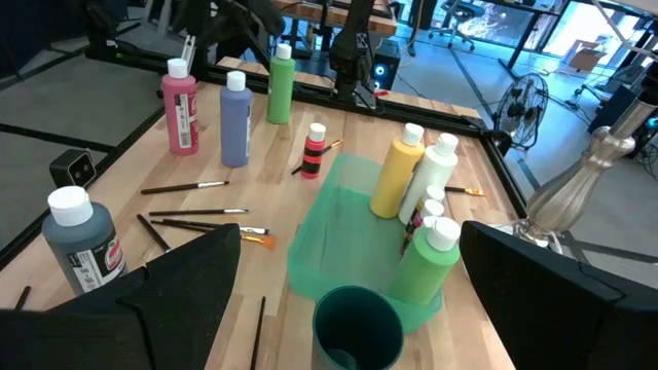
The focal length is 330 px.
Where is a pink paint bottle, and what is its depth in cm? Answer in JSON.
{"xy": [179, 82], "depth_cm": 51.3}
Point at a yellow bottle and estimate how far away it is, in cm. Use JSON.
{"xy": [405, 150], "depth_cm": 47.3}
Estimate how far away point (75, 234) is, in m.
0.275
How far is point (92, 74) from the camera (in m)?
2.525
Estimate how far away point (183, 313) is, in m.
0.071
